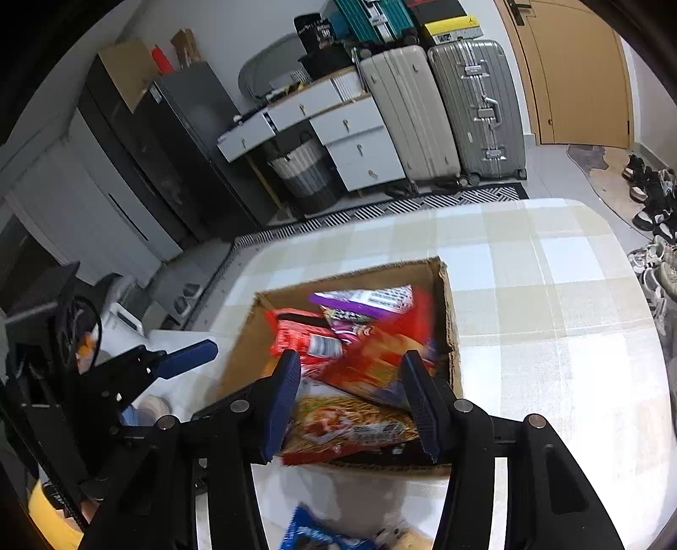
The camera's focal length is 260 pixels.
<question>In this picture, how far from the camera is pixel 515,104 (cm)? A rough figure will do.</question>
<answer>79 cm</answer>
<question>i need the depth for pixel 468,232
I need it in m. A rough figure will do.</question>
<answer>0.36 m</answer>
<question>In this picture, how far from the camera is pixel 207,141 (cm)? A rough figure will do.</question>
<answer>141 cm</answer>
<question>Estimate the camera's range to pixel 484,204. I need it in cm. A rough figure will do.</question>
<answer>38 cm</answer>
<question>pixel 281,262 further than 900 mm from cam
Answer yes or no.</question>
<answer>No</answer>
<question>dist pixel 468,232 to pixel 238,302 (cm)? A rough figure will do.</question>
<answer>47 cm</answer>
